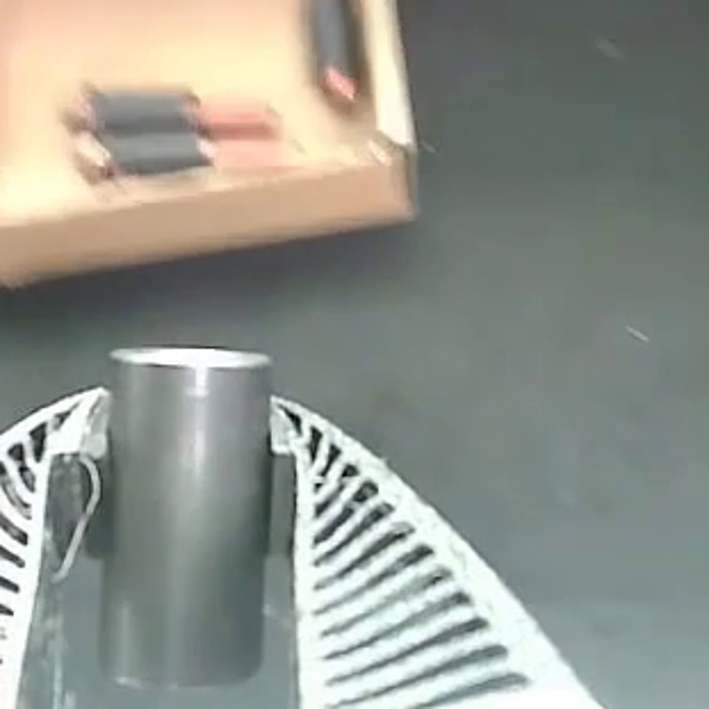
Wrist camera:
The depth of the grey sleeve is five inches.
